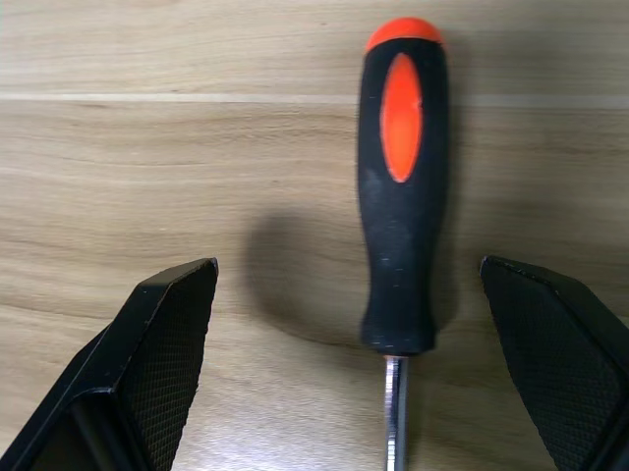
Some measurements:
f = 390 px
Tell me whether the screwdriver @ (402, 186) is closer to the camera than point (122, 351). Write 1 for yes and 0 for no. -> 0
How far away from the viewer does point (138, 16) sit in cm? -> 15.7
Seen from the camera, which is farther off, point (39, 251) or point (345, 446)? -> point (39, 251)
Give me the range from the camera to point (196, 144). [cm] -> 13.6
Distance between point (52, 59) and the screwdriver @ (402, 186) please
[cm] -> 16.0
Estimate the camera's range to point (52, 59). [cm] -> 16.2
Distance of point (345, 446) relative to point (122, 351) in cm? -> 6.9
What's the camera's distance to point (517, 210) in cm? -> 10.8
